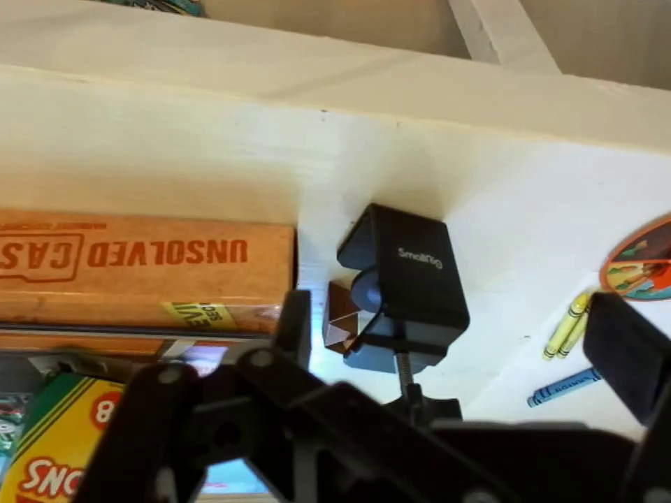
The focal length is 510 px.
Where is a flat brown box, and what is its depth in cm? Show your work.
Pixel: (96, 258)
Endpoints: (93, 324), (97, 215)
Size in the image = sqrt((97 - 93)^2 + (324 - 215)^2) = 109 px
Real size ≈ 5.6 cm
Distance = focal length * real size / size in the image = 510 * 5.6 / 109 = 26.2 cm
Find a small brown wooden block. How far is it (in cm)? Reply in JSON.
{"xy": [339, 317], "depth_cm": 32.1}
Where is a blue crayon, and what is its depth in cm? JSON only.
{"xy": [562, 388], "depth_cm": 46.5}
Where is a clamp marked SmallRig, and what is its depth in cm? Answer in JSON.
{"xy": [423, 273], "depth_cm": 25.0}
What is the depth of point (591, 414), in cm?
53.2
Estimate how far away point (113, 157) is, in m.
0.238
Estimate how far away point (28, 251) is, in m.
0.242
